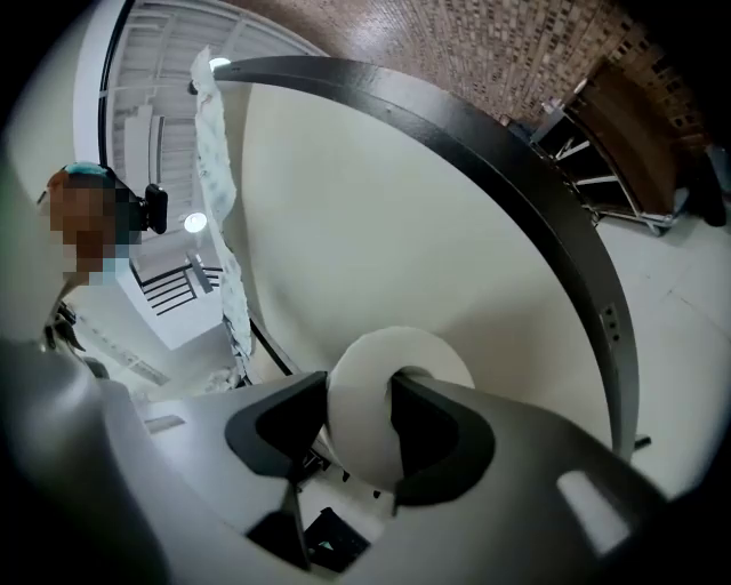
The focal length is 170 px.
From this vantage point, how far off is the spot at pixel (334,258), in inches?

The camera is 7 inches from the spot at pixel (334,258).

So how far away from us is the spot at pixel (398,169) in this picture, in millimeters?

99 millimeters, roughly.

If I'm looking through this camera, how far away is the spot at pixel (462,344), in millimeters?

The spot at pixel (462,344) sits about 135 millimeters away.

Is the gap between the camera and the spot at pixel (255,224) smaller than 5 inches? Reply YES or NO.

NO.

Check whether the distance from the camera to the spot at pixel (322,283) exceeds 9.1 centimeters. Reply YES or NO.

YES.

